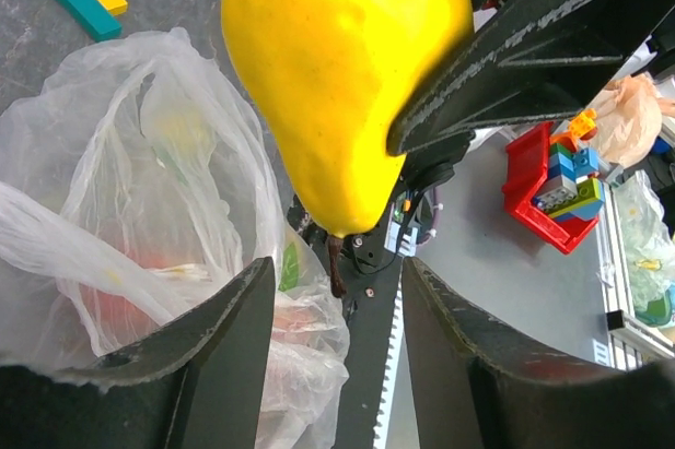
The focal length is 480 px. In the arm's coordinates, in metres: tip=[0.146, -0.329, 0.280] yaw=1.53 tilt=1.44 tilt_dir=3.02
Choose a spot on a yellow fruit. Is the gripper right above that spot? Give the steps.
Yellow fruit: at (347, 12)
Spot straight below the gripper: (155, 390)
Gap right in the image ≈ -0.031 m, ignoring height (the point only appears right of the landing spot because of the viewpoint)
Gap up in the image ≈ 0.037 m
Image right, in the arm's axes = (cos(yaw), sin(yaw)) = (cos(1.53), sin(1.53)) = (0.041, 0.999)
Image up, in the arm's axes = (-sin(yaw), cos(yaw)) = (-0.999, 0.041)
Move = gap right * image right + gap up * image up = -0.031 * (0.041, 0.999) + 0.037 * (-0.999, 0.041) = (-0.038, -0.029) m
New position = tip + move = (0.146, -0.329) + (-0.038, -0.029) = (0.108, -0.358) m
Length of the move = sqrt((-0.038)^2 + (-0.029)^2) = 0.048 m
Lined up (within 0.02 m)? 0.048 >= 0.02, so no
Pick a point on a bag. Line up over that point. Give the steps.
Bag: at (108, 209)
Spot straight below the gripper: (155, 390)
Gap right in the image ≈ -0.065 m
Gap up in the image ≈ 0.073 m
Image right, in the arm's axes = (cos(yaw), sin(yaw)) = (cos(1.53), sin(1.53)) = (0.041, 0.999)
Image up, in the arm's axes = (-sin(yaw), cos(yaw)) = (-0.999, 0.041)
Move = gap right * image right + gap up * image up = -0.065 * (0.041, 0.999) + 0.073 * (-0.999, 0.041) = (-0.076, -0.062) m
New position = tip + move = (0.146, -0.329) + (-0.076, -0.062) = (0.070, -0.391) m
Length of the move = sqrt((-0.076)^2 + (-0.062)^2) = 0.098 m
Already lined up (within 0.02 m)? 0.098 >= 0.02, so no
